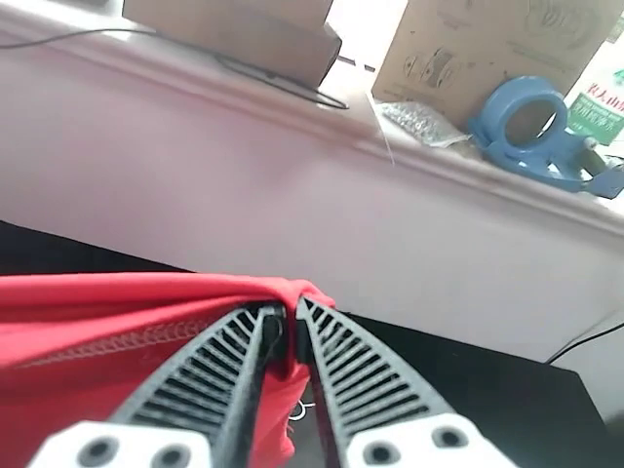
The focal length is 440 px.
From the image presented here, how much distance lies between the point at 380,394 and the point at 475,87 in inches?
18.23

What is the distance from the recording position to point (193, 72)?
1.398 feet

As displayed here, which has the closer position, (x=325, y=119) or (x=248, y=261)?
(x=325, y=119)

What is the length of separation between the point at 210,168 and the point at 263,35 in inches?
6.12

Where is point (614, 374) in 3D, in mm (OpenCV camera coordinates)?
(473, 227, 679)

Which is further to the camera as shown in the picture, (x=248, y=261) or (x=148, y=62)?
(x=248, y=261)

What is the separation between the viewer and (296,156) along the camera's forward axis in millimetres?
496

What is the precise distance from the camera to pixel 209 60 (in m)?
0.44

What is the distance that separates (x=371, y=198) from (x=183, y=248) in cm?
24.9

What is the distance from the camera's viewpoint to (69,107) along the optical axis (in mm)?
460

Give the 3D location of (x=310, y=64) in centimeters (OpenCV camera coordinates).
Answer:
(0.4, -16.7, 45.7)

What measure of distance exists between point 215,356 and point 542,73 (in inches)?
18.90

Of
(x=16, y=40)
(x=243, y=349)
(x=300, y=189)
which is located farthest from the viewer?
(x=300, y=189)

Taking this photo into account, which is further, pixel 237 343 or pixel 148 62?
pixel 148 62

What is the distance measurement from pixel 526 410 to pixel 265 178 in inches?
17.97

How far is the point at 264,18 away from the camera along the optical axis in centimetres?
42.5

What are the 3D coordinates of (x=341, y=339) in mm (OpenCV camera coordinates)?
(9, 28, 108)

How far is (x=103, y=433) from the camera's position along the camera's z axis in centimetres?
7.5

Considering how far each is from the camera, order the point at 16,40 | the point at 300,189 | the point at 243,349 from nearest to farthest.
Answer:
the point at 243,349 < the point at 16,40 < the point at 300,189

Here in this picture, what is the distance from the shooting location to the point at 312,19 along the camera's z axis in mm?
429

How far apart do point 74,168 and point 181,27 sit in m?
0.21

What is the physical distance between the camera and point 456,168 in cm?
48.3

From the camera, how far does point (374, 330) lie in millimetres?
625
